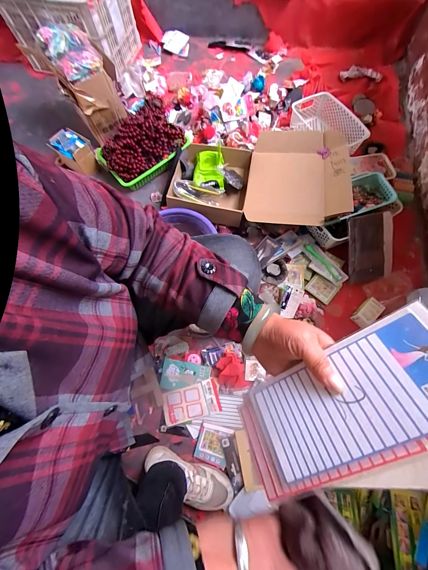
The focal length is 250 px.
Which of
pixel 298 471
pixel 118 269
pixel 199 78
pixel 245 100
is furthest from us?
pixel 199 78

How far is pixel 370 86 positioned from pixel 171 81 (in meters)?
0.962

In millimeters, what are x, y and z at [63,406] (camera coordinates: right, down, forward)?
(-135, 110, 227)

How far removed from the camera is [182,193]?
0.929m

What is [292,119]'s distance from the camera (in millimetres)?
1076

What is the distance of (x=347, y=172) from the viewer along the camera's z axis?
85.5 centimetres

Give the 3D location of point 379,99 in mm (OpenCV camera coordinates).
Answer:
(771, -862, 1174)

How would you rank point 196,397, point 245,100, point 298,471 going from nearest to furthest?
point 298,471
point 196,397
point 245,100

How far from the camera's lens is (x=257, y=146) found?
101.4cm

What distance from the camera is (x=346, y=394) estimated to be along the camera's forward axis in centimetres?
24.6

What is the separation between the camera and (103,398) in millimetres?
282

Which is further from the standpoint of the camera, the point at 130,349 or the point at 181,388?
the point at 181,388

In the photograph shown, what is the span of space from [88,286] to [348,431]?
278 millimetres

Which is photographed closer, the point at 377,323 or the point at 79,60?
the point at 377,323

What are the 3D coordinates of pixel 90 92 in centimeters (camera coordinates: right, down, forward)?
(-46.4, -72.2, 94.6)

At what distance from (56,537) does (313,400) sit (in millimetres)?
299

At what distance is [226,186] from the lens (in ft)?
3.178

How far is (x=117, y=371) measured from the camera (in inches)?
11.84

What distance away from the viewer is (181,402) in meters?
0.746

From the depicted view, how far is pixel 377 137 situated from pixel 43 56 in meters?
1.350

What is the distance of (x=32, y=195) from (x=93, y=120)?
1093 millimetres

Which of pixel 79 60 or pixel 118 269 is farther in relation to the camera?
pixel 79 60

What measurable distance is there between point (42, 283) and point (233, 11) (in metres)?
1.738
